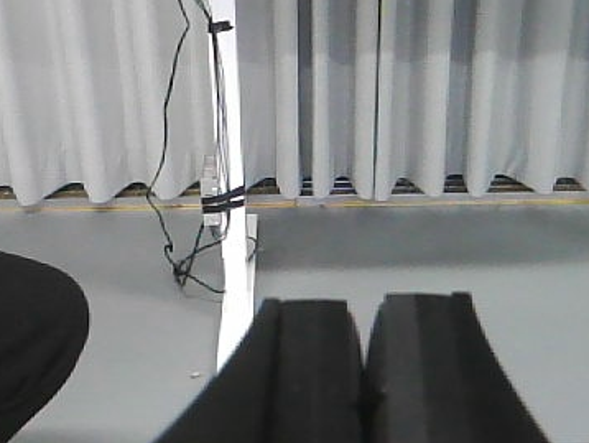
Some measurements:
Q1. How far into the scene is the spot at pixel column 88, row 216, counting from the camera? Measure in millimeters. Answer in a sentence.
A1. The distance from the camera to the spot at pixel column 88, row 216 is 1965 millimeters.

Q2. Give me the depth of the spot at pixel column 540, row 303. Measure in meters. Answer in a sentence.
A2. The spot at pixel column 540, row 303 sits 1.638 meters from the camera.

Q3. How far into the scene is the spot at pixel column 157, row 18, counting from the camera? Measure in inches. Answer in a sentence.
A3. The range from the camera to the spot at pixel column 157, row 18 is 69.8 inches.

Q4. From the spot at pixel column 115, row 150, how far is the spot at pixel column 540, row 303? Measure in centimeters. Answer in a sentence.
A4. The real-world distance between the spot at pixel column 115, row 150 and the spot at pixel column 540, row 303 is approximately 103.1 centimeters.

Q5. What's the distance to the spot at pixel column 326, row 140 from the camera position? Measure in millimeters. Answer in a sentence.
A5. From the viewpoint of this photo, the spot at pixel column 326, row 140 is 1893 millimeters away.

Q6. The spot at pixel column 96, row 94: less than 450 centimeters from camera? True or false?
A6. true

